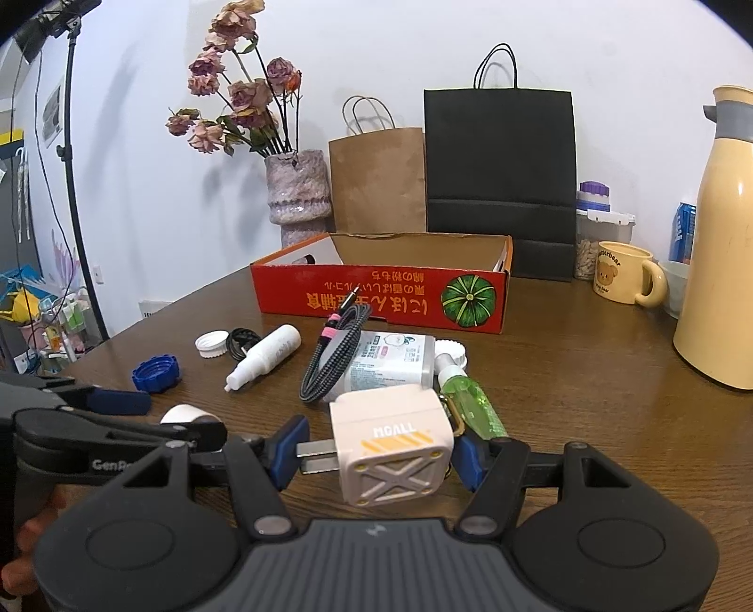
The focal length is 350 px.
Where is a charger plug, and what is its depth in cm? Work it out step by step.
Pixel: (390, 449)
Edges: (300, 457), (452, 435)
Size in the image = sqrt((452 - 300)**2 + (457 - 435)**2) = 154 px
Actual size ~ 5.2 cm
Depth = focal length * actual size / size in the image = 350 * 5.2 / 154 = 11.8 cm
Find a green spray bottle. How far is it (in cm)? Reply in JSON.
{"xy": [469, 398], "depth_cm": 22.3}
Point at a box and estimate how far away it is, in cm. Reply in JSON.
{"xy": [448, 281], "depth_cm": 36.2}
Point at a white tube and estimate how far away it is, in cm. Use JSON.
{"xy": [283, 341], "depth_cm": 34.2}
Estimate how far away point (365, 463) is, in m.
0.107
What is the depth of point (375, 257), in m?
0.628
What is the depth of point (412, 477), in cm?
11.6
